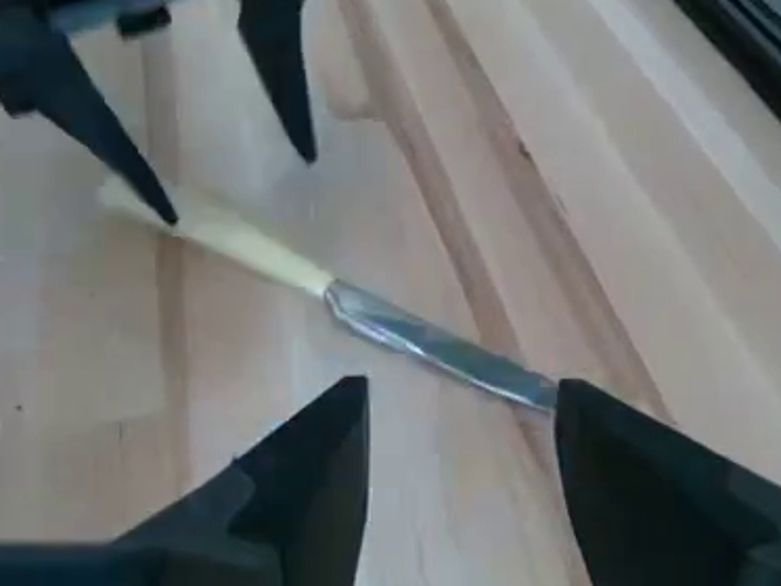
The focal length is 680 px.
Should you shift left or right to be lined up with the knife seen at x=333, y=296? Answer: left
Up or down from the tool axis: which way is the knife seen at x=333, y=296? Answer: down
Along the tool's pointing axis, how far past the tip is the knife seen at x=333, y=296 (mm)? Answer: 153 mm
